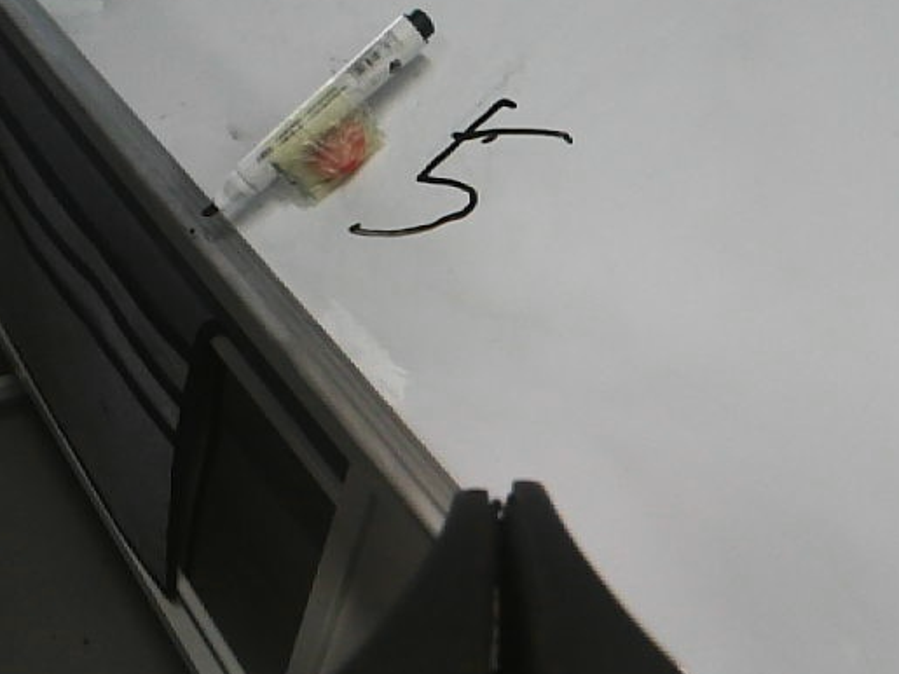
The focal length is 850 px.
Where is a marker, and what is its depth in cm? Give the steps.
Location: (395, 48)
Edge pixels: (213, 214), (427, 16)
Size in the image = √((427 - 213)² + (214 - 16)²) = 292 px
True size ≈ 13.7 cm
Distance from the camera = focal length · true size / size in the image = 850 · 13.7 / 292 = 39.9 cm
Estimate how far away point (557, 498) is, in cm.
30.7
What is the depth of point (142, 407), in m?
0.611
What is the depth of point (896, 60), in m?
0.324
